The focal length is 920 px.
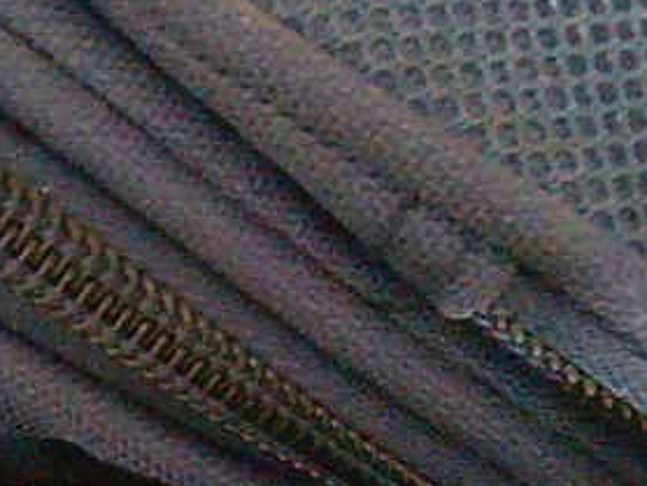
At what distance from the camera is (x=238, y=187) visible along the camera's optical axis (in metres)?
0.094

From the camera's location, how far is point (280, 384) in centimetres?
9.5

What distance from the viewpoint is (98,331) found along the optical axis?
8.9cm

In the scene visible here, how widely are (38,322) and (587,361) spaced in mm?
55

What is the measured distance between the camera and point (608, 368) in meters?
0.097

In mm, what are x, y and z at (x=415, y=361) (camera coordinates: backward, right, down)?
(-97, 9, 12)

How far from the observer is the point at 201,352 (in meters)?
0.092

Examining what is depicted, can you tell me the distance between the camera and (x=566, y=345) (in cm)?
9.7

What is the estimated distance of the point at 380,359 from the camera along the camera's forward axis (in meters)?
0.096

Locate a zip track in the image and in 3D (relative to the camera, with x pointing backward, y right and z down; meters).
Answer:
(3, 247), at (-0.085, -0.031, 0.000)

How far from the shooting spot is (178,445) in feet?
0.303

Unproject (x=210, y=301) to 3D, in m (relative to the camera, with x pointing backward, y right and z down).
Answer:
(-0.093, -0.012, 0.006)
